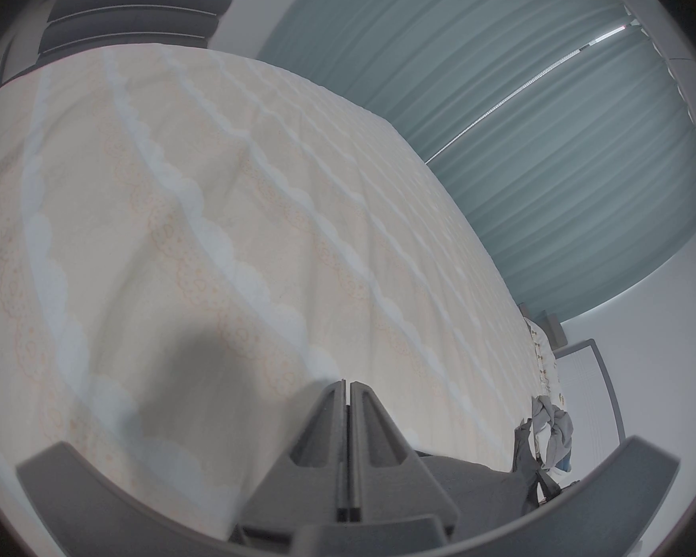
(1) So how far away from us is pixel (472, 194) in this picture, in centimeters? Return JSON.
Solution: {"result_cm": 113.7}
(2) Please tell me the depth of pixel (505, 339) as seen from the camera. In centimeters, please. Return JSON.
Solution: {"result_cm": 42.0}
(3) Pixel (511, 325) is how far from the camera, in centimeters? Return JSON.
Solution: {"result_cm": 58.1}
